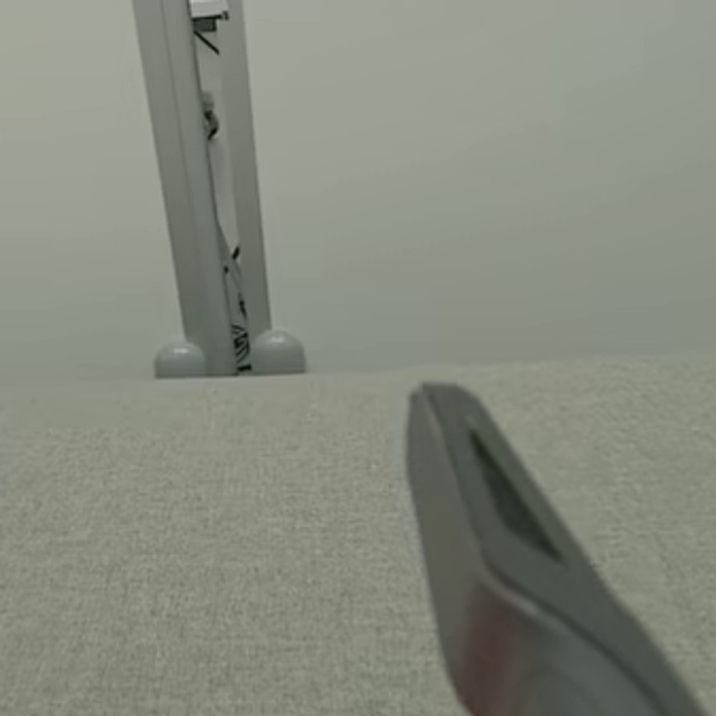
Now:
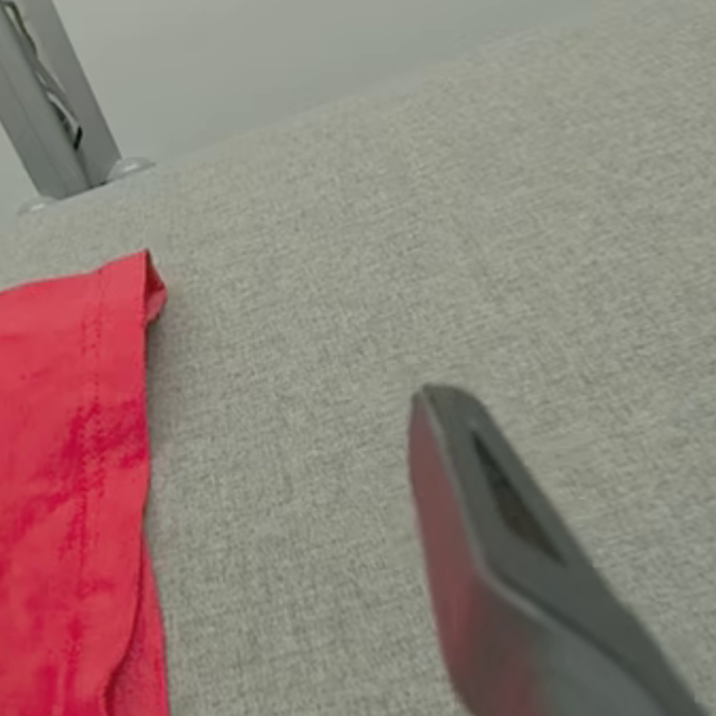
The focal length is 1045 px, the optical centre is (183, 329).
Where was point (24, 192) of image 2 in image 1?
[171, 332]
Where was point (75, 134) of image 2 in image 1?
[234, 286]
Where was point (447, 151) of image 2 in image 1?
[656, 457]
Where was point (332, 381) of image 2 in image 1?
hidden
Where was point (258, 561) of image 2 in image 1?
out of view
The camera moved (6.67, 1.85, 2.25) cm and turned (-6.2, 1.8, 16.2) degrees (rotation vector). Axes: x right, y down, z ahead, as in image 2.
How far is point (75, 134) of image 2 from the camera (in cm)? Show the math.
In image 1: (234, 286)
Lens distortion: small
With the camera's turn undone = (234, 286) rotated by (6.2, -1.8, -16.2) degrees = (172, 165)
Parallax in x = 172 − 75 = 97 px
Pixels from centre = 172 − 183 = -11 px
Depth = (focal length × move right − pixels from centre × move ahead) ÷ parallax = (1045 × 6.67 − (-11) × 2.25) ÷ 97 = (6970.15 − (-24.75)) ÷ 97 = 6994.9 ÷ 97 = 72.1 cm
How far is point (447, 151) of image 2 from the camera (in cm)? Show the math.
In image 1: (656, 457)
Lens distortion: small
With the camera's turn undone = (656, 457) rotated by (6.2, -1.8, -16.2) degrees = (618, 214)
Parallax in x = 618 − 447 = 171 px
Pixels from centre = 618 − 183 = 435 px
Depth = (focal length × move right − pixels from centre × move ahead) ÷ parallax = (1045 × 6.67 − 435 × 2.25) ÷ 171 = (6970.15 − 978.75) ÷ 171 = 5991.4 ÷ 171 = 35.0 cm
